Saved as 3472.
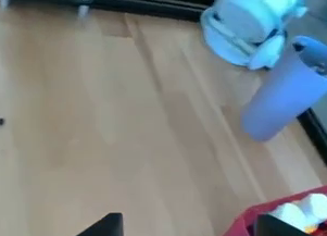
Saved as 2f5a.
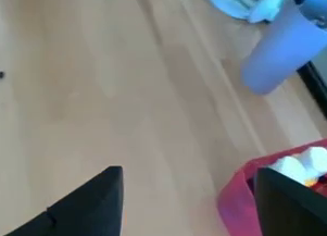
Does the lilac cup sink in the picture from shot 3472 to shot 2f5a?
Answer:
No
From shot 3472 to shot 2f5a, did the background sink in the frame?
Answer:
No
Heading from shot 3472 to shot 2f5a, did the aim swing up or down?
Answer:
Down
